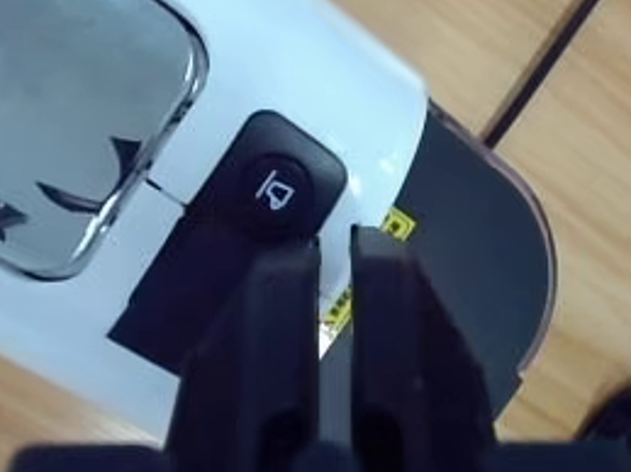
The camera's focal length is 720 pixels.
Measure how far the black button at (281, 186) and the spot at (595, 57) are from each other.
29.4 centimetres
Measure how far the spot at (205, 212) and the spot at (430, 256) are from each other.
8.2 centimetres
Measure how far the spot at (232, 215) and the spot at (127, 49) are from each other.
3.1 centimetres
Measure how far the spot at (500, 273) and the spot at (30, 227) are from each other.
11.9 centimetres
